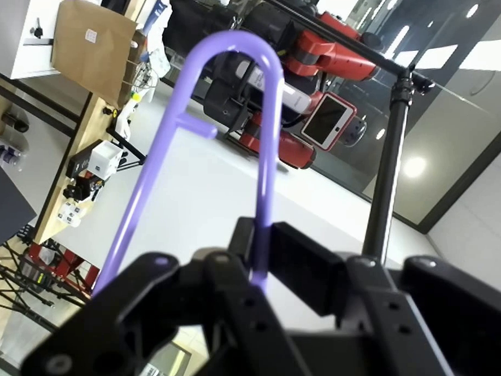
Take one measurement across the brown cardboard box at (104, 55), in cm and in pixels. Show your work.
Actual size ≈ 29.1 cm
Opposite edges: (54, 37), (135, 66)
Size in pixels = √((135 - 54)² + (66 - 37)²) = 86 px
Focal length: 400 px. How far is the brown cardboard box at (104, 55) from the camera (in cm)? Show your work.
Distance = focal length × actual size / size in pixels = 400 × 29.1 / 86 = 135.3 cm
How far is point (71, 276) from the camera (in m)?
3.053
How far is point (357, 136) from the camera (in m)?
2.179
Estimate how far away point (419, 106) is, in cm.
335.1
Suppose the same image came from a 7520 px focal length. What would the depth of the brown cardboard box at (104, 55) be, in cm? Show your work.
Distance = focal length × actual size / size in pixels = 7520 × 29.1 / 86 = 2544.6 cm
